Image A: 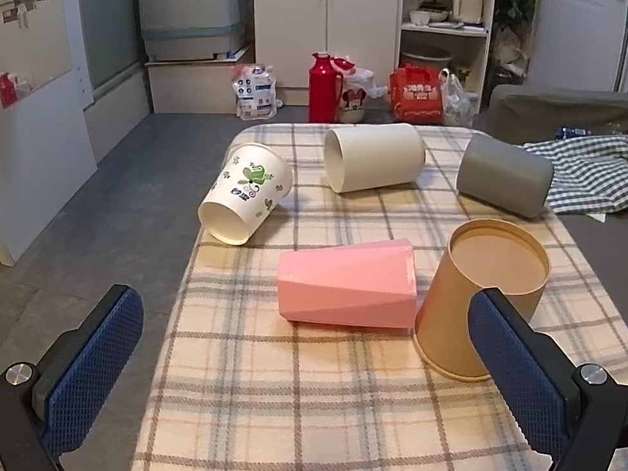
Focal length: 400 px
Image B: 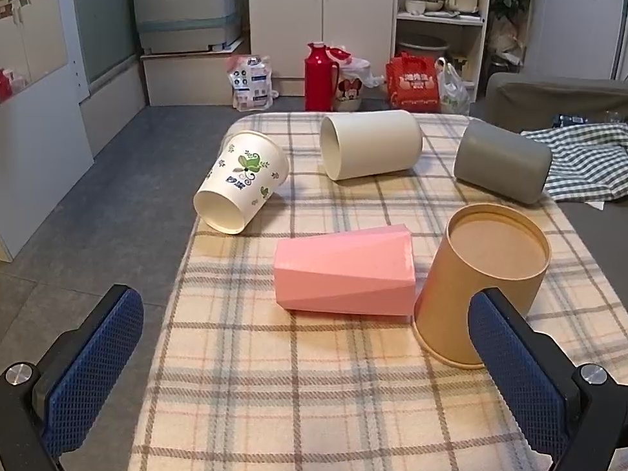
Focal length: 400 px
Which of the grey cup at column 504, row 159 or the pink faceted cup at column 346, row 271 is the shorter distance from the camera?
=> The pink faceted cup is closest.
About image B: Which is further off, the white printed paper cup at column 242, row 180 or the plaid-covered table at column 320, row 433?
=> The white printed paper cup is the more distant one.
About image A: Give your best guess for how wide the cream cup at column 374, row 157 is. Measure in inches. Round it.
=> 3 inches
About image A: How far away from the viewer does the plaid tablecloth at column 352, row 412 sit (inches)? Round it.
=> The depth is 9 inches.
